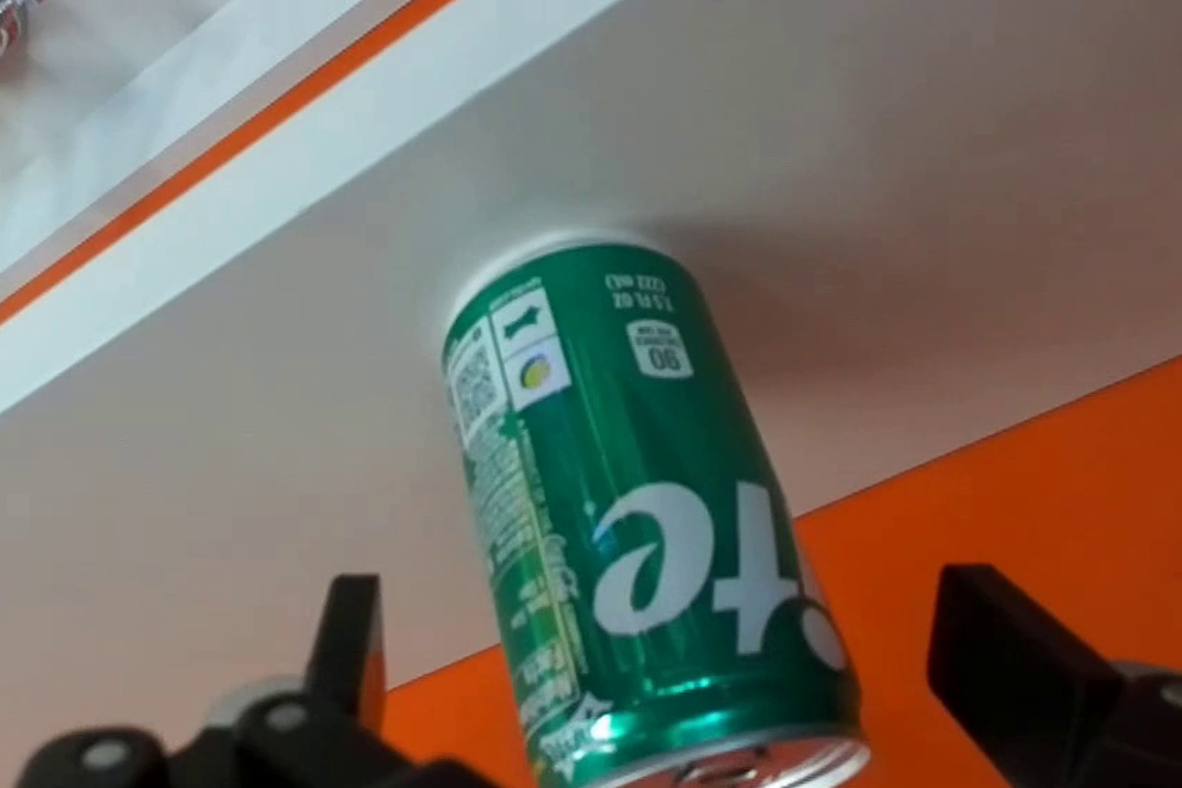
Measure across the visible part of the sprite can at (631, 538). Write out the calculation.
Actual size ~ 5.2 cm
Edge pixels: (489, 572), (786, 502)
Apparent size = sqrt((786 - 489)**2 + (572 - 502)**2) = 305 px
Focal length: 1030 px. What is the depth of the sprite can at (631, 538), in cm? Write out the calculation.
Distance = focal length * actual size / apparent size = 1030 * 5.2 / 305 = 17.6 cm
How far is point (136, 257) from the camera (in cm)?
21.1
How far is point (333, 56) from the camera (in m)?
0.609
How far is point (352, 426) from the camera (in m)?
0.243
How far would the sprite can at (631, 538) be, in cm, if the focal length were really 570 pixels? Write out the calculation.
Distance = focal length * actual size / apparent size = 570 * 5.2 / 305 = 9.7 cm
